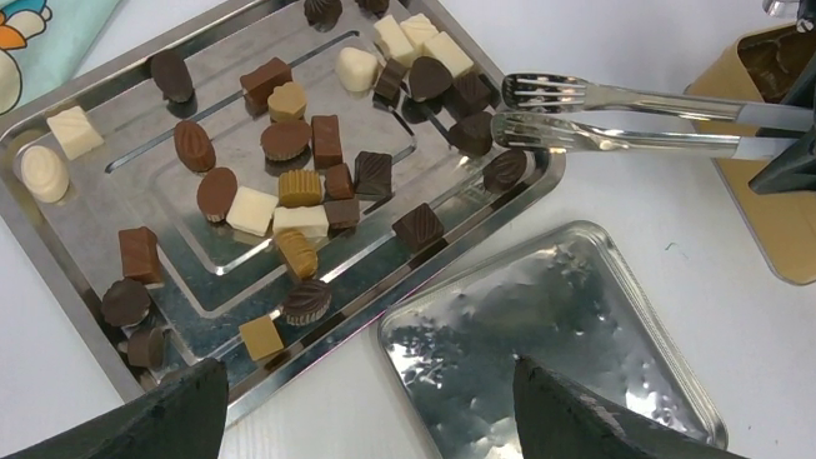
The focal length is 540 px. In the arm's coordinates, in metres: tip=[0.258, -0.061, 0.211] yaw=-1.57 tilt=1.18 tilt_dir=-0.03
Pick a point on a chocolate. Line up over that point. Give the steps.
Chocolate: pixel (170, 74)
Where the gripper would land: (343, 420)
Gap right in the image ≈ -0.125 m
Gap up in the image ≈ 0.233 m
Image right, in the arm's axes = (cos(yaw), sin(yaw)) = (cos(-1.57), sin(-1.57)) = (0.001, -1.000)
Image up, in the arm's axes = (-sin(yaw), cos(yaw)) = (1.000, 0.001)
Move = gap right * image right + gap up * image up = -0.125 * (0.001, -1.000) + 0.233 * (1.000, 0.001) = (0.233, 0.125) m
Target = tip + move = (0.258, -0.061) + (0.233, 0.125) = (0.491, 0.064) m
Distance to move = sqrt(0.233^2 + 0.125^2) = 0.264 m
Lined up before the move (within 0.02 m)? 0.264 >= 0.02, so no
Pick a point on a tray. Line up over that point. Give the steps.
Tray: pixel (134, 189)
Where the gripper would land: (343, 420)
Gap right in the image ≈ -0.144 m
Gap up in the image ≈ 0.151 m
Image right, in the arm's axes = (cos(yaw), sin(yaw)) = (cos(-1.57), sin(-1.57)) = (0.001, -1.000)
Image up, in the arm's axes = (-sin(yaw), cos(yaw)) = (1.000, 0.001)
Move = gap right * image right + gap up * image up = -0.144 * (0.001, -1.000) + 0.151 * (1.000, 0.001) = (0.151, 0.144) m
Target = tip + move = (0.258, -0.061) + (0.151, 0.144) = (0.409, 0.083) m
Distance to move = sqrt(0.151^2 + 0.144^2) = 0.209 m
Lined up before the move (within 0.02 m)? 0.209 >= 0.02, so no
